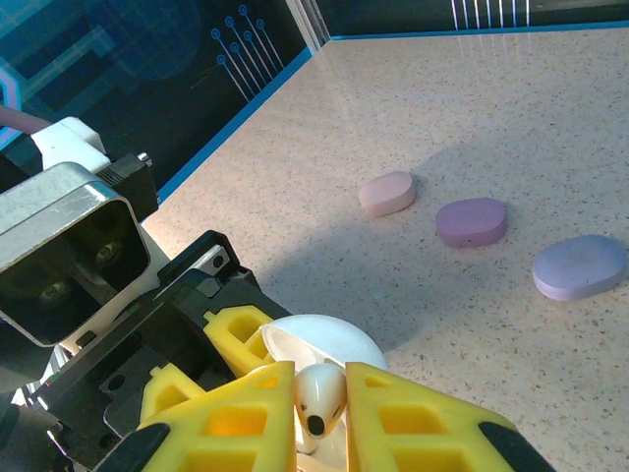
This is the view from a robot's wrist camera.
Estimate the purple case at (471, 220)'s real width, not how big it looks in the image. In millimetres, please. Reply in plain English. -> The estimated width of the purple case at (471, 220) is 59mm.
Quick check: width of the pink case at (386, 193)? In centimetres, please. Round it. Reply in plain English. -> The breadth of the pink case at (386, 193) is about 6cm.
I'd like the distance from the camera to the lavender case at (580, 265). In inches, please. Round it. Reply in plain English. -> The z-distance from the camera to the lavender case at (580, 265) is 11in.
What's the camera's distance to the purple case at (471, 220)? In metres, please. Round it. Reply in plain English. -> The purple case at (471, 220) has a depth from the camera of 0.34m.
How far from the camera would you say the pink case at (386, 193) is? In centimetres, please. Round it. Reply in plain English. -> In this image, the depth of the pink case at (386, 193) is roughly 40cm.
